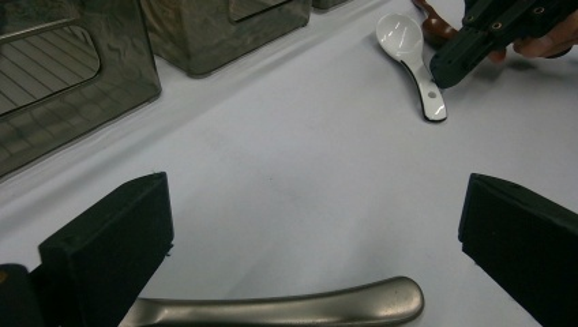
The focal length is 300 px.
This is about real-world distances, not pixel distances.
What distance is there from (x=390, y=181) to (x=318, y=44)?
0.16 m

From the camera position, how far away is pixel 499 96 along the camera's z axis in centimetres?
25.1

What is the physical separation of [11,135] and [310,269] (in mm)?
155

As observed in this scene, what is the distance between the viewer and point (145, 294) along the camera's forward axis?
0.395 feet

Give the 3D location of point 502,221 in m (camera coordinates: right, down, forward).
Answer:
(0.051, 0.014, 0.070)

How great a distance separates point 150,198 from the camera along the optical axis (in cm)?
7.5

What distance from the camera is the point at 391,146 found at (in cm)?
19.6

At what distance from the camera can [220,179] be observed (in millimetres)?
163

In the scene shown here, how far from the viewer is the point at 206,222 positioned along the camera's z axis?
0.475 feet

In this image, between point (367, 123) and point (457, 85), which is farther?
point (457, 85)

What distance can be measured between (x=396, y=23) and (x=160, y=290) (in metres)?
0.29

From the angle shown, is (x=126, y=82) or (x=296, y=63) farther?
(x=296, y=63)

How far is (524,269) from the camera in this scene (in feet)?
0.22

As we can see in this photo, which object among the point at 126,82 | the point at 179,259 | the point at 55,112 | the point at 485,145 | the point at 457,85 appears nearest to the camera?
the point at 179,259

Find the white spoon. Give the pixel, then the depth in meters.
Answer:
(412, 61), 0.251 meters

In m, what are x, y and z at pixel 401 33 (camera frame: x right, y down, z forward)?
(0.106, -0.122, 0.277)

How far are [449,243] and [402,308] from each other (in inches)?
1.93

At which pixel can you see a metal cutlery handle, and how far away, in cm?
(286, 309), 11.9 cm

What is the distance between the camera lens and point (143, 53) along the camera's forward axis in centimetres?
17.5
